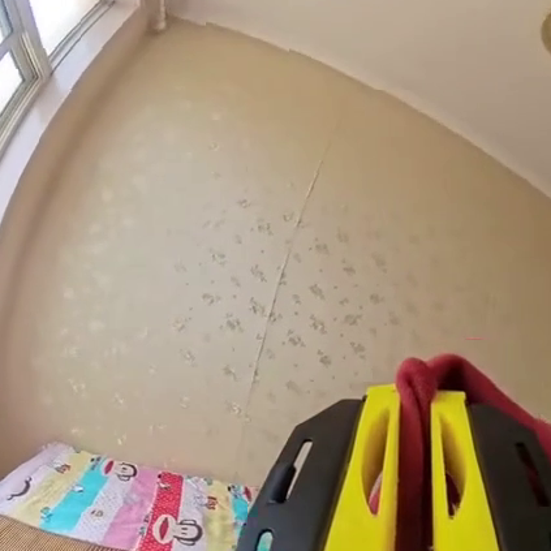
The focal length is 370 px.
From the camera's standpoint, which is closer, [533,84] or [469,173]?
[533,84]

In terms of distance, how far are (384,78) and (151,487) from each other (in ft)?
8.374

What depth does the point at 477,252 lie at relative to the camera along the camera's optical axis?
2.151m

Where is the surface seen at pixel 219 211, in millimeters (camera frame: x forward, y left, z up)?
(1979, 295, 329)

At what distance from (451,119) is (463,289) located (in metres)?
1.183

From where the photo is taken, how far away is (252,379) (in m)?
1.816

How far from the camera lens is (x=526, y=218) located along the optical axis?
2290mm

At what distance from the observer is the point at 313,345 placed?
1891 mm

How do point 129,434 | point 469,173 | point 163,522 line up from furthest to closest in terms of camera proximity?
point 469,173, point 129,434, point 163,522

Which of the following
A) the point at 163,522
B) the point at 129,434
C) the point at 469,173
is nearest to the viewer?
the point at 163,522

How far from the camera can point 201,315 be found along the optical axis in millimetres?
1859

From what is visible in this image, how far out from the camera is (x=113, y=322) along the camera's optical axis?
5.908 feet

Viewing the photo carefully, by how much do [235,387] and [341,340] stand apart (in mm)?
601

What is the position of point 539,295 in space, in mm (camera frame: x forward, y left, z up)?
(2173, -1839, -40)

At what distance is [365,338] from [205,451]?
40.01 inches

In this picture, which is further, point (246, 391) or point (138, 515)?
point (246, 391)

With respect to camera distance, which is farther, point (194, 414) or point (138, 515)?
point (194, 414)

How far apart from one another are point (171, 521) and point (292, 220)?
4.933 feet

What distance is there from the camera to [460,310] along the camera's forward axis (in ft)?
6.713

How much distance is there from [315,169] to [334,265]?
1.818ft

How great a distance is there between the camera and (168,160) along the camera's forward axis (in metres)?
1.999

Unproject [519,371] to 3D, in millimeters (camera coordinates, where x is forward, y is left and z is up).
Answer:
(2013, -1599, -583)

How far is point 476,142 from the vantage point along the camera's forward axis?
2309 mm
